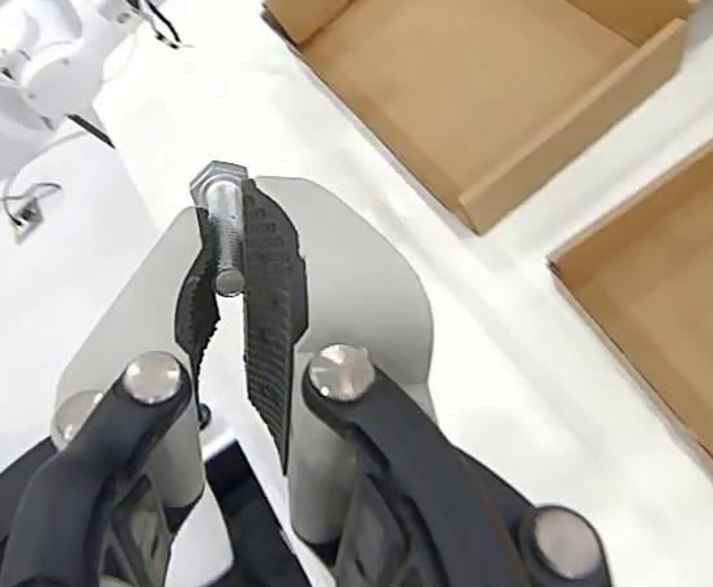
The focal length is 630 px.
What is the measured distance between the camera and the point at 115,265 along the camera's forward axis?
156.8 cm

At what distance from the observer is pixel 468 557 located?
7.1cm

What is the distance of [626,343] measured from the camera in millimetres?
473

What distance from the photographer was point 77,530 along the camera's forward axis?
67mm

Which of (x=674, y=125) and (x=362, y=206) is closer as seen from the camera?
(x=674, y=125)

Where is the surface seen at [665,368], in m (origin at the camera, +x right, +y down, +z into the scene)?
(0.206, 0.053, 0.459)

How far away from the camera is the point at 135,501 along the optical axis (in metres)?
0.080

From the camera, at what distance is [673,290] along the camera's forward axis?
47.1cm

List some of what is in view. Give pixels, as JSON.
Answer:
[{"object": "small silver hex-head bolt", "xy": [229, 249]}]

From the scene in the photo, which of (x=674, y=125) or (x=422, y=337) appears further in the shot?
(x=674, y=125)

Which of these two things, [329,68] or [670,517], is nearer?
[670,517]

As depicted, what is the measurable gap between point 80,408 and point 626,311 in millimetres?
457

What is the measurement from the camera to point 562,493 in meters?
0.464

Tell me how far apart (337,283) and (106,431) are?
4.1cm

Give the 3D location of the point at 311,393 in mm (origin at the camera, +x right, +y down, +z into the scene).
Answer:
(-8, 14, 87)

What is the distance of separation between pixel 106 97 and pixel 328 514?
776mm

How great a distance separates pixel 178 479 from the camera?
9.0 centimetres

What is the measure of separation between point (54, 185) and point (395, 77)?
149.1cm
